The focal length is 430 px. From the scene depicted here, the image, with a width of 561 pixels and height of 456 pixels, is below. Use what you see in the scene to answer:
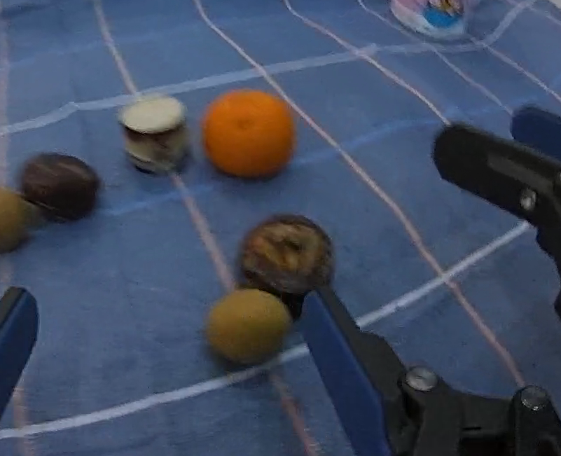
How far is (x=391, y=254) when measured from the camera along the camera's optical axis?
18.8 cm

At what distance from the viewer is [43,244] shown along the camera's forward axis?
165 mm

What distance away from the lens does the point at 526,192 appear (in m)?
0.099

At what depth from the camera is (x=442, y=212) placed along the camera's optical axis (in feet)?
0.683

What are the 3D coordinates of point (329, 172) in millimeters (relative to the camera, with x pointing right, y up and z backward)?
(26, 28, -219)

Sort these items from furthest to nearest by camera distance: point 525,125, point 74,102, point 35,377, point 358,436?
1. point 74,102
2. point 525,125
3. point 35,377
4. point 358,436

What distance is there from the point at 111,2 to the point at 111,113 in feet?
0.505

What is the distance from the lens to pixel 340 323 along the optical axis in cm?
10.1

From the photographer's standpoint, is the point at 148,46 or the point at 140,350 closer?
the point at 140,350

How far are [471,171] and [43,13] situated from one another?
342 millimetres

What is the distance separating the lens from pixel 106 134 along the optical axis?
219 mm

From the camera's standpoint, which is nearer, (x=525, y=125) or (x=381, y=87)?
(x=525, y=125)

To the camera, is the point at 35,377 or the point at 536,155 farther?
the point at 35,377

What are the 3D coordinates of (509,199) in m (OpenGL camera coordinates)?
(0.063, 0.006, -0.104)

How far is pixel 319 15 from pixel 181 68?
6.74 inches

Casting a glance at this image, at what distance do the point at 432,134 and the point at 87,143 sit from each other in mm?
203

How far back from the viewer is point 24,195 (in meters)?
0.158

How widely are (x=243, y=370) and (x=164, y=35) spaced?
0.895 feet

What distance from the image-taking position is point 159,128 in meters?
0.185

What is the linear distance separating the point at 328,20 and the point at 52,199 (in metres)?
0.304

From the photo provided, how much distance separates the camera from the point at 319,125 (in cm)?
24.5

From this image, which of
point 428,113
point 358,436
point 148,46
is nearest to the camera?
point 358,436

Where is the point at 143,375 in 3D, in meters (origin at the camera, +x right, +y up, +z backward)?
(-0.044, -0.052, -0.137)
